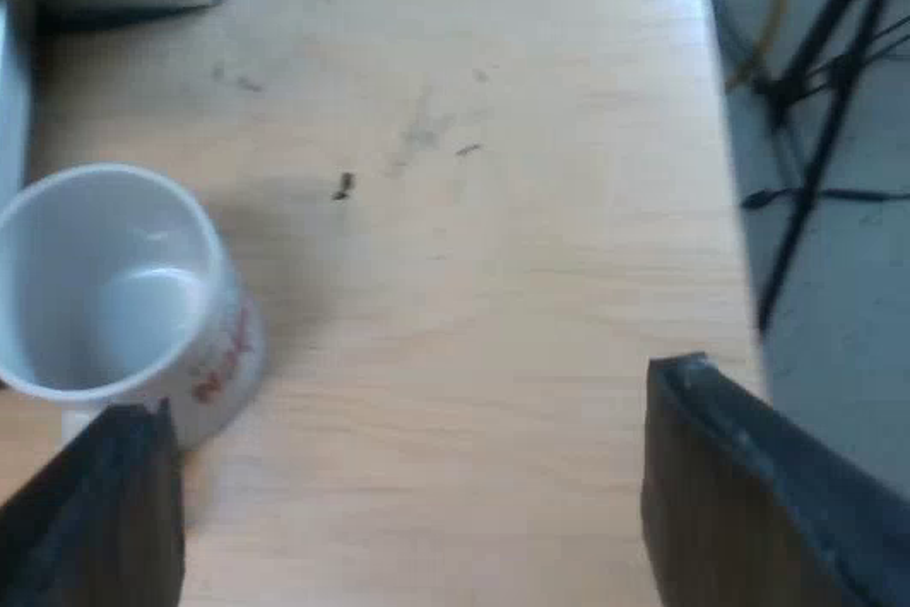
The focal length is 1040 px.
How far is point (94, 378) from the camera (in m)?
0.410
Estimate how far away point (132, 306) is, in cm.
42.7
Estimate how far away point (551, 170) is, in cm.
44.7
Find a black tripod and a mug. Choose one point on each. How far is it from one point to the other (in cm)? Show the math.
Black tripod: pixel (840, 74), depth ≈ 103.8 cm
Mug: pixel (98, 291), depth ≈ 41.9 cm
Gap across the image ≈ 59.3 cm
Depth gap = 103.8 − 41.9 = 61.9 cm
Distance = √(gap across the image² + depth gap²) = √(59.3² + 61.9²) = 85.7 cm
